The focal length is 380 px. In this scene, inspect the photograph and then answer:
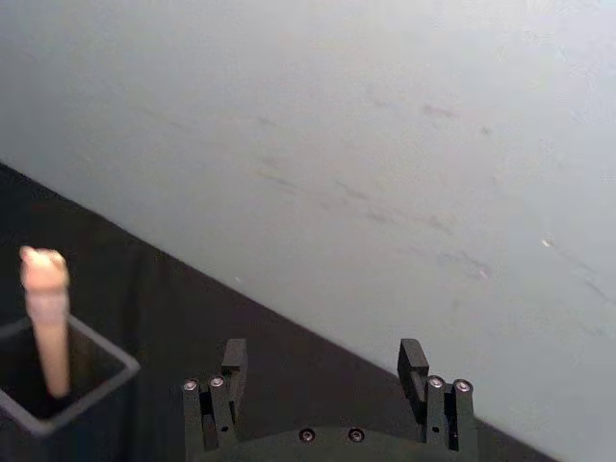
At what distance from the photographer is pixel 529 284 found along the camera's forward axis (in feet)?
1.229

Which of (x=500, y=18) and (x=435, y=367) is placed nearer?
(x=500, y=18)

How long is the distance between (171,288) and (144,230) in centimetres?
13.3

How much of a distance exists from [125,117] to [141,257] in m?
0.194

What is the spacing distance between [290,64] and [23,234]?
39.9 cm

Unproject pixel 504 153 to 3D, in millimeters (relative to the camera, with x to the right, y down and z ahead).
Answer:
(187, -73, 353)

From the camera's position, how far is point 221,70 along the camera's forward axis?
0.444 meters

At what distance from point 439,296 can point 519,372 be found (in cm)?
11.4

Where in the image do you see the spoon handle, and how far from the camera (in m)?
(46, 318), 0.191 m

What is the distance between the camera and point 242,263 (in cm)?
50.2

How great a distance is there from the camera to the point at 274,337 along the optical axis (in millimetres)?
443

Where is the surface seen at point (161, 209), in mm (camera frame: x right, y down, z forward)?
(-204, -31, 534)

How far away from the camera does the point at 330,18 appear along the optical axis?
38.2 cm

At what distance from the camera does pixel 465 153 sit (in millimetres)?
366

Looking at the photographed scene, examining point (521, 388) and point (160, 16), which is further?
point (160, 16)

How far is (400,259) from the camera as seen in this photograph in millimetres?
419

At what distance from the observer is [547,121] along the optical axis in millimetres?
334
